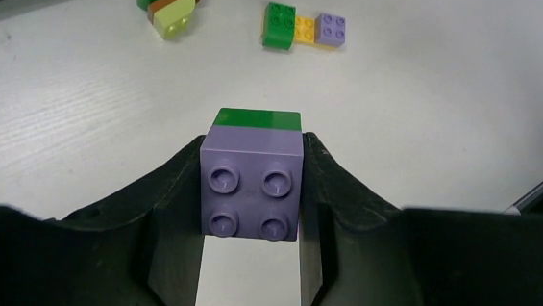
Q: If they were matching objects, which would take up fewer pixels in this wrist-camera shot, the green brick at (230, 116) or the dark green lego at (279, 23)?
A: The dark green lego
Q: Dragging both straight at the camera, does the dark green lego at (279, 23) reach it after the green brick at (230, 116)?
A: Yes
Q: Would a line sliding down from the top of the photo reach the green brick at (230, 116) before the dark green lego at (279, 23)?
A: No
